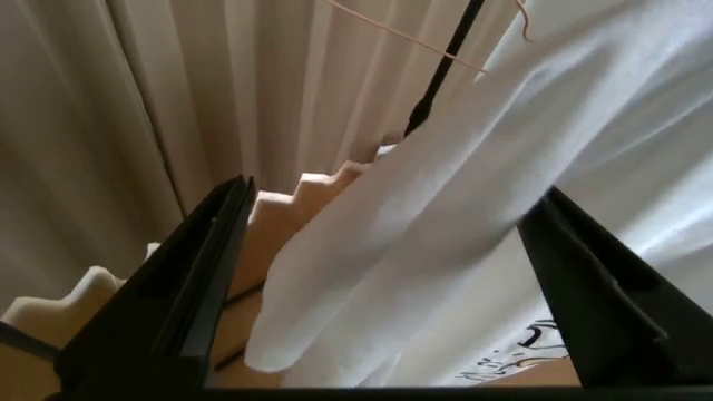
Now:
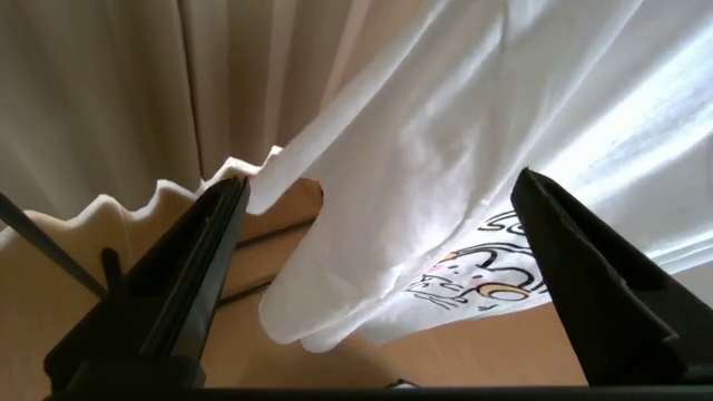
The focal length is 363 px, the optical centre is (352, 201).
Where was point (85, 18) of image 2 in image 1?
[45, 109]
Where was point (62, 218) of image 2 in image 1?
[55, 298]
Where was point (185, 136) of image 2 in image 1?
[165, 198]
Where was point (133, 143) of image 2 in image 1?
[114, 214]
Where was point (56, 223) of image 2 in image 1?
[49, 304]
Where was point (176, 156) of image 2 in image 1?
[160, 218]
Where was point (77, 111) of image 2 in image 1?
[52, 196]
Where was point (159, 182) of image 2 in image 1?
[150, 245]
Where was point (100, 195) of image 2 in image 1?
[91, 267]
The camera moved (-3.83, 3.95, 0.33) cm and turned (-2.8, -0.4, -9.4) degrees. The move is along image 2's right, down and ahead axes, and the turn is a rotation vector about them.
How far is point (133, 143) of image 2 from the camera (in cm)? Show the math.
In image 1: (114, 214)
Lens distortion: small
Corrected for the turn = (114, 214) rotated by (2.8, 0.4, 9.4) degrees = (120, 158)
Parallax in y = 158 − 143 = 15 px
Pixels from centre = 158 − 201 = -43 px
Depth = (focal length × move down − pixels from centre × move ahead) ÷ parallax = (363 × 3.95 − (-43) × 0.33) ÷ 15 = (1433.85 − (-14.19)) ÷ 15 = 1448.04 ÷ 15 = 96.5 cm
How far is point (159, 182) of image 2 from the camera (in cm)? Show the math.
In image 1: (150, 245)
Lens distortion: small
Corrected for the turn = (150, 245) rotated by (2.8, 0.4, 9.4) degrees = (151, 194)
Parallax in y = 194 − 182 = 12 px
Pixels from centre = 194 − 201 = -7 px
Depth = (focal length × move down − pixels from centre × move ahead) ÷ parallax = (363 × 3.95 − (-7) × 0.33) ÷ 12 = (1433.85 − (-2.31)) ÷ 12 = 1436.16 ÷ 12 = 119.7 cm
